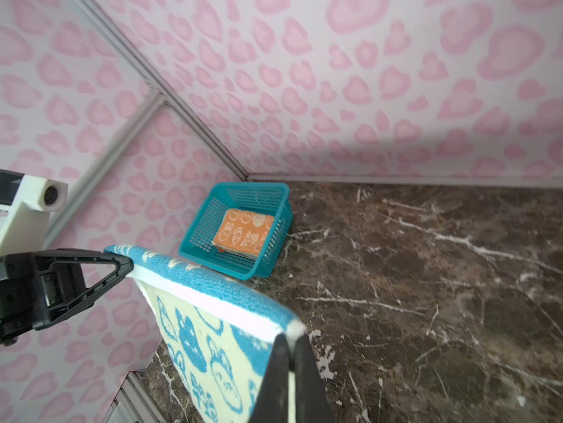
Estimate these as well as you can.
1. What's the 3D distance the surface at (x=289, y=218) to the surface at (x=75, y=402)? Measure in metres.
0.755 metres
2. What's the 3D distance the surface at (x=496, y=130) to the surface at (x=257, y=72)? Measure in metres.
0.492 metres
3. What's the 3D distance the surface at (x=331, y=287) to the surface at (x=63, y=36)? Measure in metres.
0.862 metres
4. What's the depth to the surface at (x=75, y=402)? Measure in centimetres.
67.0 centimetres
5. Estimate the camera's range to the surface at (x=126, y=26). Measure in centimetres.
62.2 centimetres
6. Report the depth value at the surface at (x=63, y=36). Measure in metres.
0.600 metres
